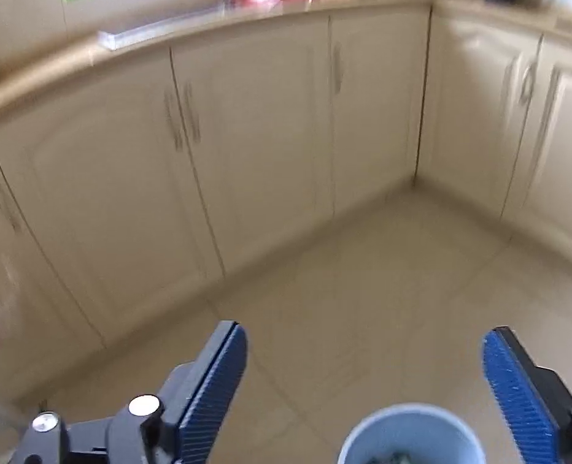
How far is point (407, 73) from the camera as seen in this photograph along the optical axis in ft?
3.913

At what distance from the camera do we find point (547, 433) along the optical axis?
0.058m

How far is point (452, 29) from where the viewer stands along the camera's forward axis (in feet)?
3.529

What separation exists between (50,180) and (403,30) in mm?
1067

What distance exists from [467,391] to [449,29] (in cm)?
112.0

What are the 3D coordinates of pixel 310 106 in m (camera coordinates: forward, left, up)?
(1.031, -0.058, 0.341)

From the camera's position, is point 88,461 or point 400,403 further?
point 400,403

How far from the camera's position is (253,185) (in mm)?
1057

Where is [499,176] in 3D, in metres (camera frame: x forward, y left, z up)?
(1.194, -0.722, 0.195)

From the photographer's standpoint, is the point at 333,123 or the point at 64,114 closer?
the point at 64,114

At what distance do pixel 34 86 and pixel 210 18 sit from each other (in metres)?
0.406

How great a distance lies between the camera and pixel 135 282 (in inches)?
37.84

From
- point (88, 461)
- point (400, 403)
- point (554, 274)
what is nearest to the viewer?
point (88, 461)

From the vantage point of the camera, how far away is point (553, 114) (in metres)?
0.918

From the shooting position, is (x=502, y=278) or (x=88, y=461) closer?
(x=88, y=461)

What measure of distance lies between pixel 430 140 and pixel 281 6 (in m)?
0.814

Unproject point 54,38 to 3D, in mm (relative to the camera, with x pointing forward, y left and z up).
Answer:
(977, 767, 597)

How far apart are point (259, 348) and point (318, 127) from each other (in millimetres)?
647

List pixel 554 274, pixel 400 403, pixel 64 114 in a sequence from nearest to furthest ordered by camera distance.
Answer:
1. pixel 64 114
2. pixel 400 403
3. pixel 554 274

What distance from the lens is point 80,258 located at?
2.715ft

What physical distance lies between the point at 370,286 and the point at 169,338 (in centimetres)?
64.9

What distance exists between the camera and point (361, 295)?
1.218 metres

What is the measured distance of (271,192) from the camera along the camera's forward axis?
43.58 inches
